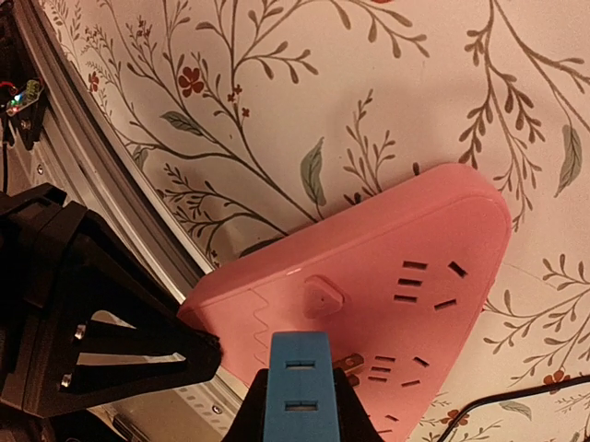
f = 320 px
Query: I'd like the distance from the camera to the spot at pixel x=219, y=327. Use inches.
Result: 4.8 inches
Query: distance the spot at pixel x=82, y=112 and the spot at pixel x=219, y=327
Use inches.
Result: 7.7 inches
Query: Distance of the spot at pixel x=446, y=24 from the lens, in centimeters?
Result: 8.8 centimeters
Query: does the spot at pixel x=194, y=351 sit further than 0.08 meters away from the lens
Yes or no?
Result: yes
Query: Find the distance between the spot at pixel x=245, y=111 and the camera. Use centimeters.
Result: 13.2 centimeters
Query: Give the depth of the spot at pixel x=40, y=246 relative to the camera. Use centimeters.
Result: 6.2 centimeters
